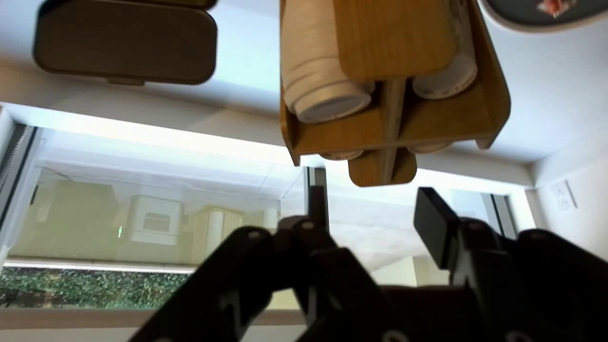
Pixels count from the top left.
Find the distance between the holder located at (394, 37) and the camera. Around 29.5 centimeters.
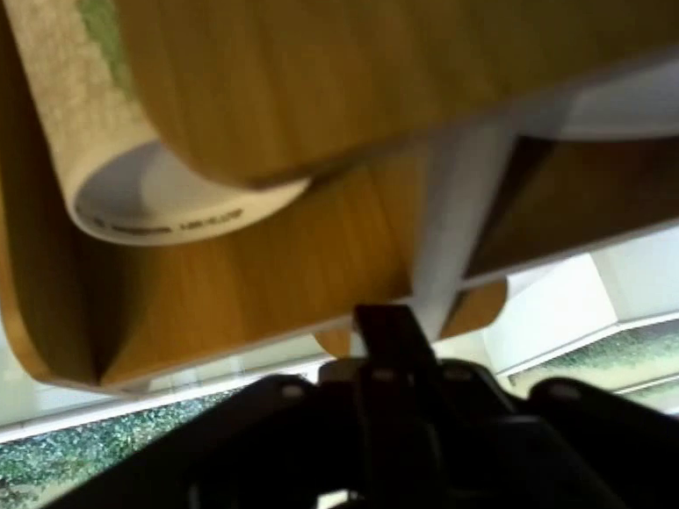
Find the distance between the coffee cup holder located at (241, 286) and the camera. Around 19.6 centimeters.
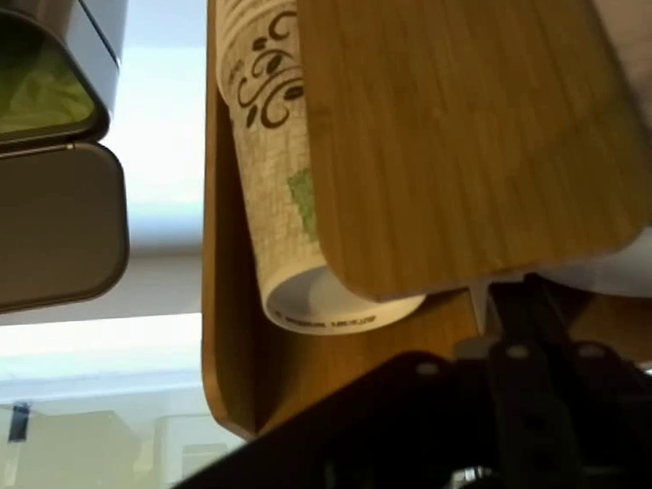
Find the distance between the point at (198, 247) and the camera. Around 102.0 centimeters.
